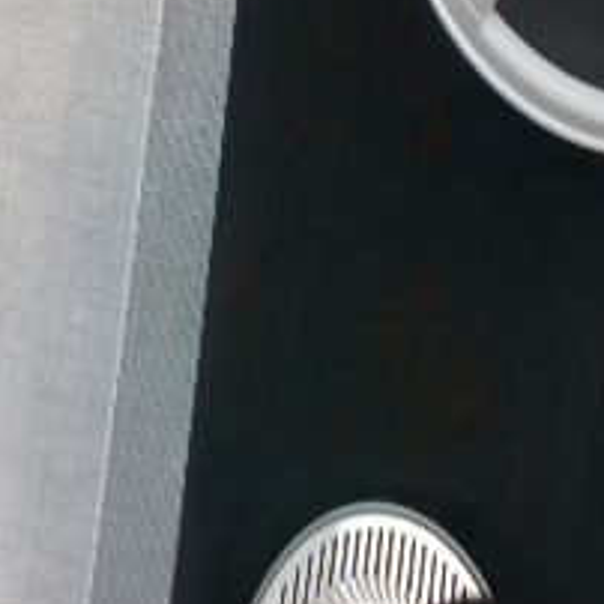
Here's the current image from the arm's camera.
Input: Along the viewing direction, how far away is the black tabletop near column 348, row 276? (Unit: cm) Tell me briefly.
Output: It's roughly 41.6 cm from the lens.
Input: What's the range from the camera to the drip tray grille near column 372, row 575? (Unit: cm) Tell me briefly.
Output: Somewhere near 37.2 cm.
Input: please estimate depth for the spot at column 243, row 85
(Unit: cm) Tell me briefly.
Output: Around 42.6 cm.
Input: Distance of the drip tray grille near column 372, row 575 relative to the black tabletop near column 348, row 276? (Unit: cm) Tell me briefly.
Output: Estimated: 11.2 cm.
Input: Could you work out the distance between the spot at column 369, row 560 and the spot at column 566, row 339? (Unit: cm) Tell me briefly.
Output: Roughly 14.5 cm.
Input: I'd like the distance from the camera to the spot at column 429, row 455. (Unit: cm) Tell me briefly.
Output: Its depth is about 40.6 cm.
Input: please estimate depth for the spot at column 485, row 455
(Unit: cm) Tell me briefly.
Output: Close to 40.8 cm.
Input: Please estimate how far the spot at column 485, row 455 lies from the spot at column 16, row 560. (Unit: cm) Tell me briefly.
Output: My estimate is 25.4 cm.
